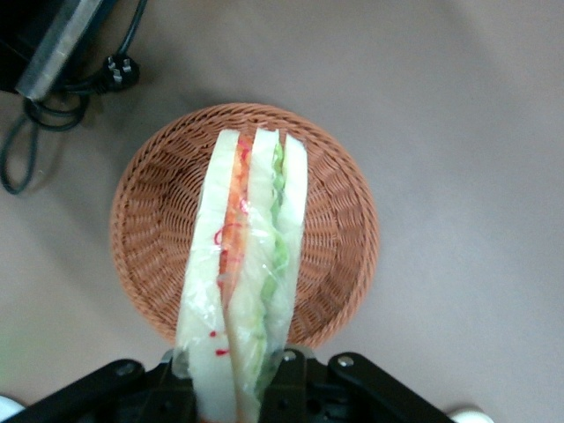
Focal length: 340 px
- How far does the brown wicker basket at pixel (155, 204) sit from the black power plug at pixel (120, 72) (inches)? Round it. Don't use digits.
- six inches
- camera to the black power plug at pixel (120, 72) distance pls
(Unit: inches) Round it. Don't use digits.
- fifteen inches
